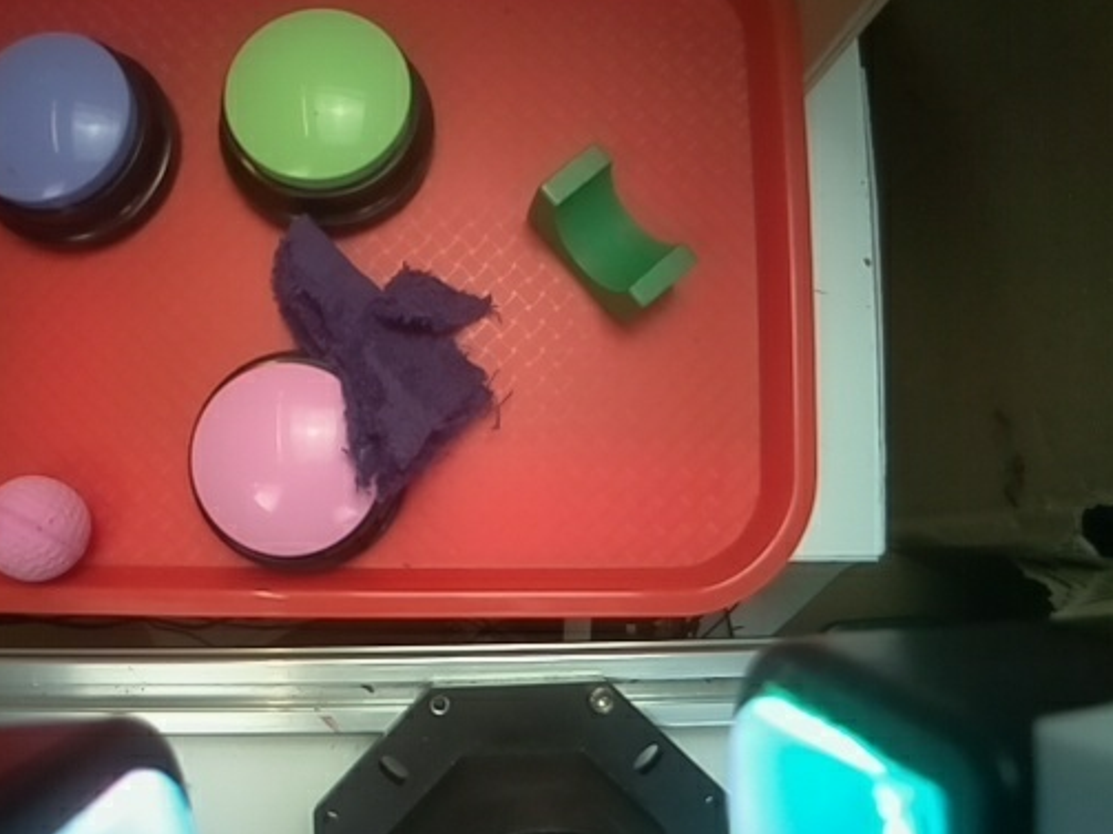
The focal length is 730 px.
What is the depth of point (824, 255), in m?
0.304
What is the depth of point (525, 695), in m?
0.264
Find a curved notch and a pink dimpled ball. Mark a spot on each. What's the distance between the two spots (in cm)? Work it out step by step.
Curved notch: pixel (614, 233), depth ≈ 28.8 cm
Pink dimpled ball: pixel (32, 527), depth ≈ 26.5 cm
Gap across the image ≈ 24.9 cm
Depth gap = 28.8 - 26.5 = 2.3 cm
Total distance = √(gap across the image² + depth gap²) = √(24.9² + 2.3²) = 25.0 cm
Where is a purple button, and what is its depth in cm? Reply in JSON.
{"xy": [56, 124], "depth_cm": 26.0}
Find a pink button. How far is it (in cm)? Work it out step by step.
Location: (282, 465)
Edges: (244, 369), (305, 554)
Apparent size = √((305 - 244)² + (554 - 369)²) = 195 px
Physical size ≈ 7.0 cm
Distance = focal length × physical size / apparent size = 730 × 7.0 / 195 = 26.2 cm
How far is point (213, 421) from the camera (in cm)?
25.9
